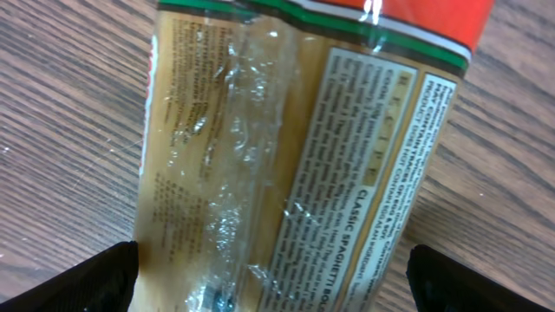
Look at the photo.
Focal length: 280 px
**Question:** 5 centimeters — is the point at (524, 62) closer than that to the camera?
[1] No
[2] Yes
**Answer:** 1

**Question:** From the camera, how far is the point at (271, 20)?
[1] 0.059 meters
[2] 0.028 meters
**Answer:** 1

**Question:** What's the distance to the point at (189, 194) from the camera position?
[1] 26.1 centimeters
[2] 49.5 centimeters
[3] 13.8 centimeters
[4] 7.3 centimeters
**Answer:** 4

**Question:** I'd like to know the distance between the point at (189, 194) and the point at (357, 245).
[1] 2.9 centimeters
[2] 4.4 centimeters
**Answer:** 2

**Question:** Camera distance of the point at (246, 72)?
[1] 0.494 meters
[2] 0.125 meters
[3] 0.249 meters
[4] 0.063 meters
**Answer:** 4

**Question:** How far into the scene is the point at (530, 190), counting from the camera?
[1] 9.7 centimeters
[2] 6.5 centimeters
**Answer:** 1

